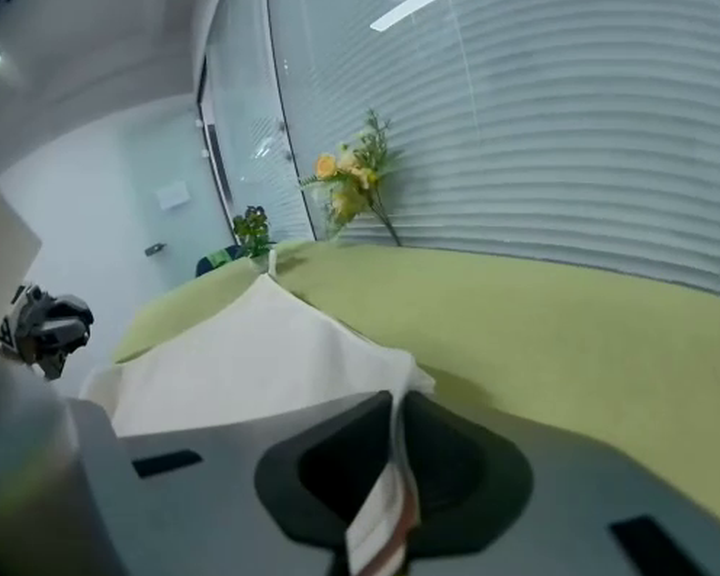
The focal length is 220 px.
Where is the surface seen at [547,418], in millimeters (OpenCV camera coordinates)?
(102, 76, 84)

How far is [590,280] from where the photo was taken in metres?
0.160

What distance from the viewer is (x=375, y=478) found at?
0.276ft

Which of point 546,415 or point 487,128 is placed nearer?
point 546,415

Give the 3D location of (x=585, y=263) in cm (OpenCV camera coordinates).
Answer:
(29.2, -3.2, 19.3)

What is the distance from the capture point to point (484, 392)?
0.117 metres

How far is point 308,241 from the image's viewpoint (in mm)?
695

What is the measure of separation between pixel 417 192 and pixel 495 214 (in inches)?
5.76

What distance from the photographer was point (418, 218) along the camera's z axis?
1.267 ft

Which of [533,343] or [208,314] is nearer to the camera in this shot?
[533,343]

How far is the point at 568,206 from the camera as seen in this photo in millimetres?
188

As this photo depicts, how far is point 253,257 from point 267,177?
0.521 meters

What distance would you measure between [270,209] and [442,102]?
0.849m

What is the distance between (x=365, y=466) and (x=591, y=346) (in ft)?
0.570

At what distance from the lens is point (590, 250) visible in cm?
18.4

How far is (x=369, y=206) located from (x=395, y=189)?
0.207 ft

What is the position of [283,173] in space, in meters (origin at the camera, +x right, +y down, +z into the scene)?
(-0.270, -0.386, 0.694)

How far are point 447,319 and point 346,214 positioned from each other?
12.47 inches

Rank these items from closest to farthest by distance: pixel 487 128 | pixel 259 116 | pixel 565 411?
pixel 565 411 → pixel 487 128 → pixel 259 116

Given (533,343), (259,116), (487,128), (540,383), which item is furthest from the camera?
(259,116)

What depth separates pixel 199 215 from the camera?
6.472 feet

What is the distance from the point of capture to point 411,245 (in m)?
0.427

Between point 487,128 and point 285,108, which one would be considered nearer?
point 487,128
